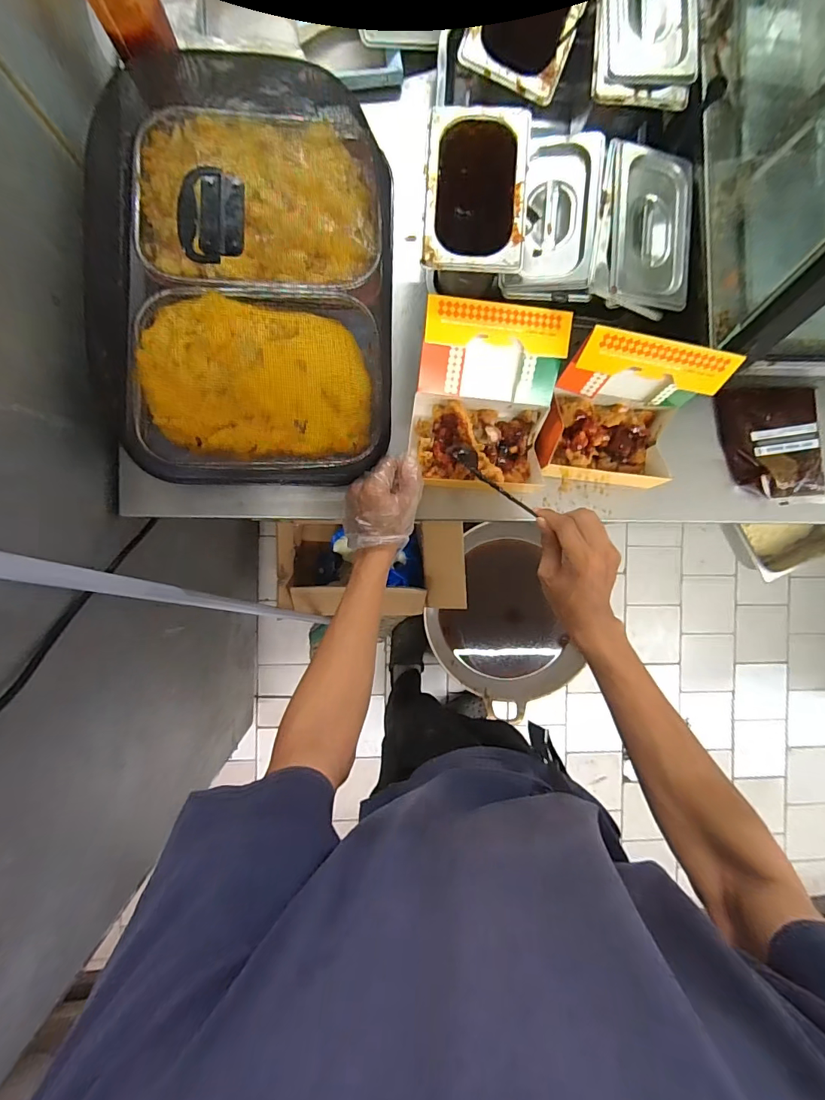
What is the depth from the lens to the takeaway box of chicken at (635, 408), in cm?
58.2
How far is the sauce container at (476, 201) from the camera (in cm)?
55.3
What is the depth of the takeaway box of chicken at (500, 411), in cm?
58.4
